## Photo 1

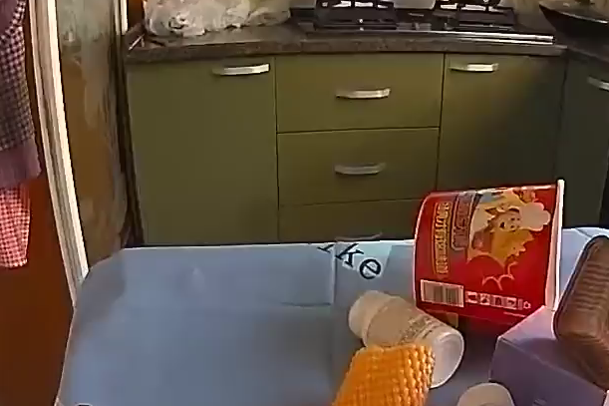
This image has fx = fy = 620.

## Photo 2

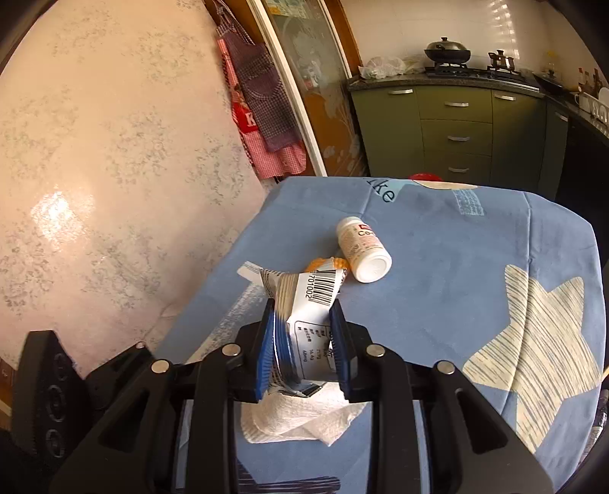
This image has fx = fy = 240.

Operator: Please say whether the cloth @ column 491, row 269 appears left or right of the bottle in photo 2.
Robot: right
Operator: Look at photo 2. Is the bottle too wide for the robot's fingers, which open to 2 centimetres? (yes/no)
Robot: yes
